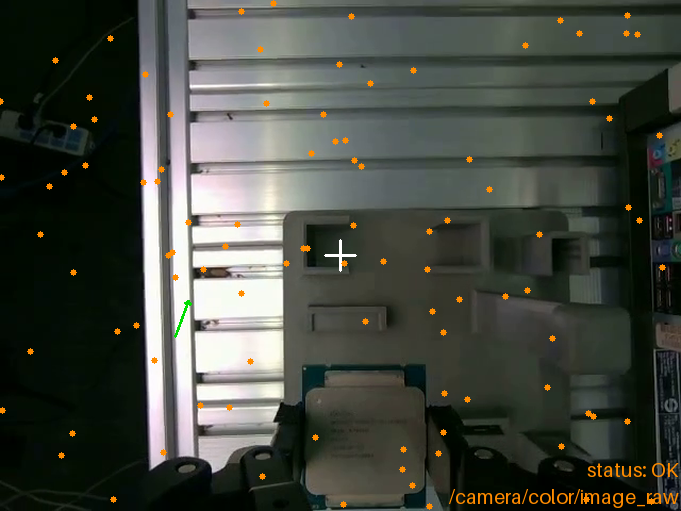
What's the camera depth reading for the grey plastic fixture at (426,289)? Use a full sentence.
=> Looking through the camera, the grey plastic fixture at (426,289) is about 12.4 inches away.
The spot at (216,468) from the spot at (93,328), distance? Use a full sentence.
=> The estimated distance from the spot at (93,328) to the spot at (216,468) is 38.7 inches.
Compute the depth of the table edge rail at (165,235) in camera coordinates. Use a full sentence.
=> The scene depth at the table edge rail at (165,235) is 12.5 inches.
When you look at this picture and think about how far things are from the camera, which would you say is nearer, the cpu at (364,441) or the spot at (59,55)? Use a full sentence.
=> In the comparison between the cpu at (364,441) and the spot at (59,55), the closer to the camera is the cpu at (364,441).
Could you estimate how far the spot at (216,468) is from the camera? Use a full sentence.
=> From the look of it, the spot at (216,468) is 12.4 inches from the camera.
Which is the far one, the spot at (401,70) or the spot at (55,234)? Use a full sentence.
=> Checking the spot at (401,70) against the spot at (55,234), the farther from the camera turns out to be the spot at (55,234).
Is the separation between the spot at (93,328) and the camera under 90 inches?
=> Yes.
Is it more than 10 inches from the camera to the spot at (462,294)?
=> Yes.
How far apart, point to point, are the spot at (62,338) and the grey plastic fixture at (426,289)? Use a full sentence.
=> The Euclidean distance from the spot at (62,338) to the grey plastic fixture at (426,289) measures 45.3 inches.
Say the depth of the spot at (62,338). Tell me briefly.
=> The spot at (62,338) sits 43.9 inches from the camera.
